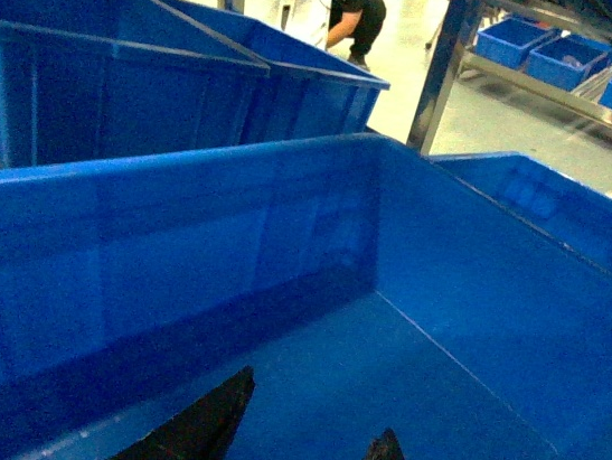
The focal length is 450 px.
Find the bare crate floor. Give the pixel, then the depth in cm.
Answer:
[438,402], 39.1 cm

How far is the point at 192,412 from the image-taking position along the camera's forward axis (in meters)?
0.08

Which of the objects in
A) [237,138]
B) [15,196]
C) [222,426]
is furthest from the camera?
[237,138]

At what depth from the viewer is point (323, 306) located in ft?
1.51

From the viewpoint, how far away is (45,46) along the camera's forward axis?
0.41m

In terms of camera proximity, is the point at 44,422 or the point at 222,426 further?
the point at 44,422

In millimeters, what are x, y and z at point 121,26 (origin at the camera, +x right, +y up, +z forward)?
(-330, 364, 847)

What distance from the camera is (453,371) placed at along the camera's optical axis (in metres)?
0.43

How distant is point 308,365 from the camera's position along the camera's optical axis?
392mm

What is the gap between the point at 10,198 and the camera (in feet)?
0.82

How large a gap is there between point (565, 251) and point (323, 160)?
0.726 feet

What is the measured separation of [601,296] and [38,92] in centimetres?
53.3

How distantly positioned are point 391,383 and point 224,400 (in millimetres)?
345

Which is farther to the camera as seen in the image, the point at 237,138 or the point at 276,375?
the point at 237,138

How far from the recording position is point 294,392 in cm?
36.6

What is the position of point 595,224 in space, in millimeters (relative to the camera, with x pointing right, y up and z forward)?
(466, 9, 699)

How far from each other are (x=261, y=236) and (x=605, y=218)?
0.58 m

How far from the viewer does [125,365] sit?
1.140 feet
